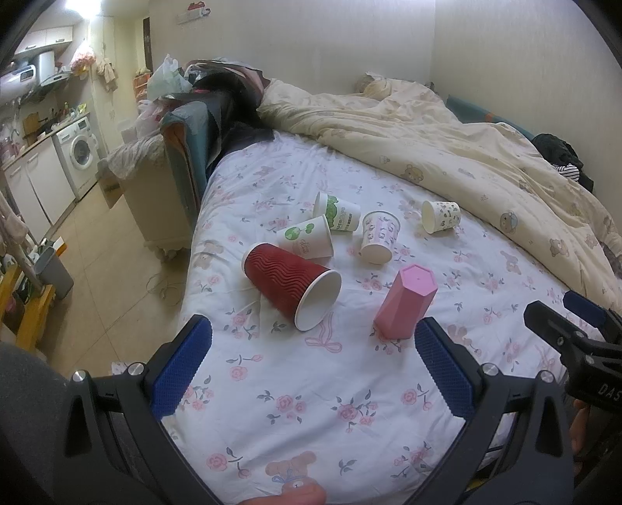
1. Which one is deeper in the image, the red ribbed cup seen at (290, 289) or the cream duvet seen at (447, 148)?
the cream duvet
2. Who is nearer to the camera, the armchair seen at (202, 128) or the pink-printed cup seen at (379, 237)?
the pink-printed cup
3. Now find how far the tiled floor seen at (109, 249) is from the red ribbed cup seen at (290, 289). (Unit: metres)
1.434m
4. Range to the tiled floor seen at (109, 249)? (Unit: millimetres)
1058mm
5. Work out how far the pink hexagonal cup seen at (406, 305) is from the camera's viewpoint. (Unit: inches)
10.3in
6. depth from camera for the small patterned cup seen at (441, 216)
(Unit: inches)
16.8in
